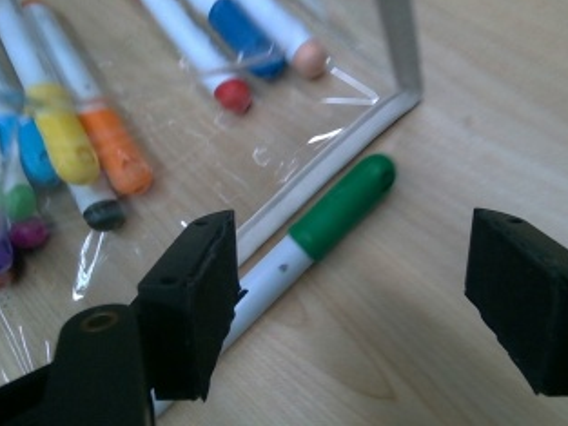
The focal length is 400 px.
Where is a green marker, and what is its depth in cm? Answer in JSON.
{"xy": [354, 194], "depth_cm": 14.3}
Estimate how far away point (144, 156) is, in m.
0.18
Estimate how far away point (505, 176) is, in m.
0.15
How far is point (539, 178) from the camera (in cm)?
14.7
